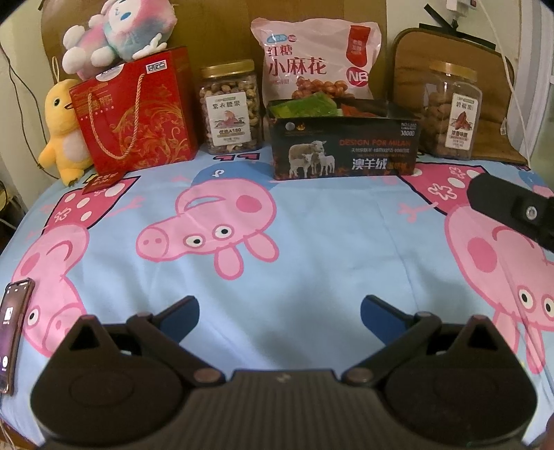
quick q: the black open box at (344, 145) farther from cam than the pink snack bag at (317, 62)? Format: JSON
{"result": false}
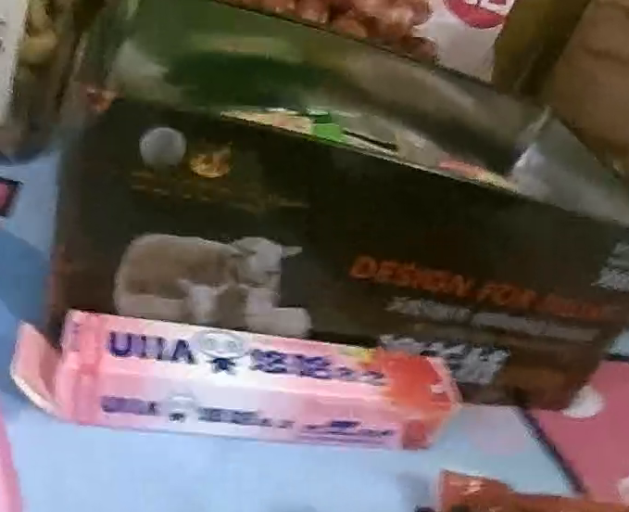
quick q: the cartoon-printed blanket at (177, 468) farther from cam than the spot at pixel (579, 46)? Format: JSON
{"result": false}
